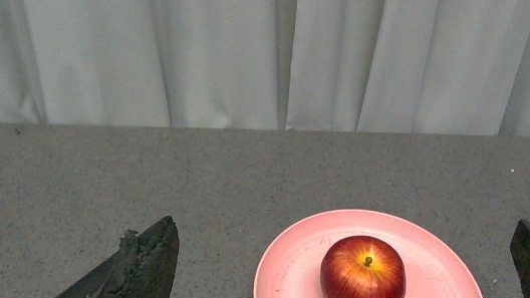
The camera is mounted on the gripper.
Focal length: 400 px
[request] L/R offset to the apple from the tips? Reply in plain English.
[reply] Best guess: 1.6in right.
